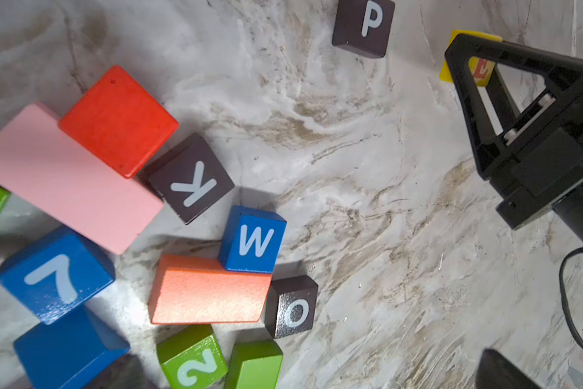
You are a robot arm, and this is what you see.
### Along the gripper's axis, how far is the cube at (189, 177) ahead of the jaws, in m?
0.076 m.

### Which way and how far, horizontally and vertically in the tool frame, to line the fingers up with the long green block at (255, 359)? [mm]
33 mm to the left / 93 mm down.

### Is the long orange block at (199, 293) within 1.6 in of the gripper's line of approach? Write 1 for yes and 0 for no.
0

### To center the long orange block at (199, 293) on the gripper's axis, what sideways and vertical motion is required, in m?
0.057 m to the left / 0.038 m down.

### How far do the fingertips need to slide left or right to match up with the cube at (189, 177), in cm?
5.6 cm to the left.

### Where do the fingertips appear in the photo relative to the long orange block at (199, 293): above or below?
Below.

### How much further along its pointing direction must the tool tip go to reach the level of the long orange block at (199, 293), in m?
0.066 m.

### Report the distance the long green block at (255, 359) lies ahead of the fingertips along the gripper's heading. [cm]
7.2 cm.

